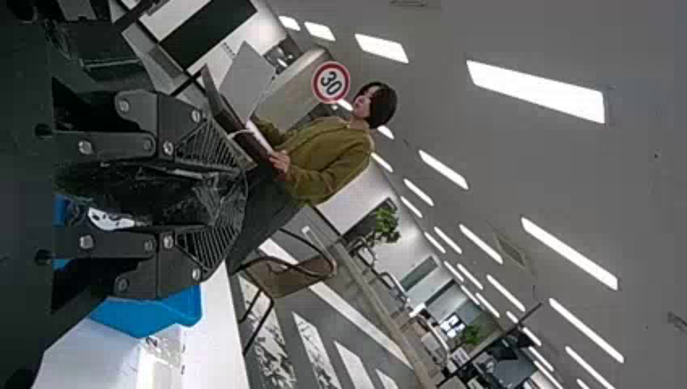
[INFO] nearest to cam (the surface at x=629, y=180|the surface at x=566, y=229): The surface at x=629, y=180
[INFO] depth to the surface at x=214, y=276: 2.5 ft
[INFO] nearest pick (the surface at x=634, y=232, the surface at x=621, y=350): The surface at x=634, y=232
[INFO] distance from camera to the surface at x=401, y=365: 18.7 ft
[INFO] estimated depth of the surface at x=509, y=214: 16.0 ft
